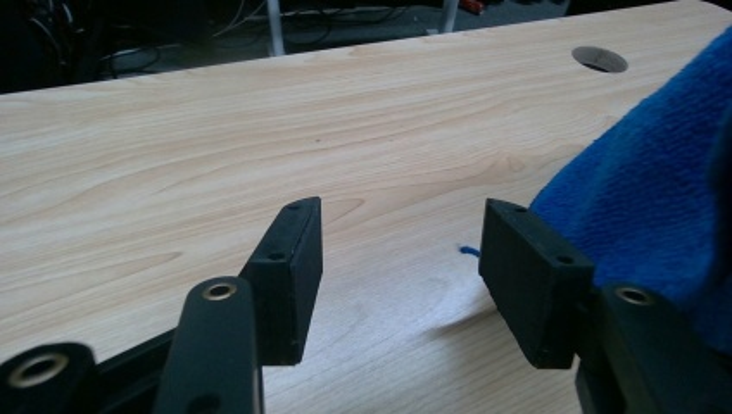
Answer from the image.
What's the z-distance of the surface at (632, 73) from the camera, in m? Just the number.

0.333

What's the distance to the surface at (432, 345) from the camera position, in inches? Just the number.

6.4

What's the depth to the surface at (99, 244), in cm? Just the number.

18.6

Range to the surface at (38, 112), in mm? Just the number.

250

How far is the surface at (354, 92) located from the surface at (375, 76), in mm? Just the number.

29

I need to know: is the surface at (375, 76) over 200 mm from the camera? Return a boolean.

true

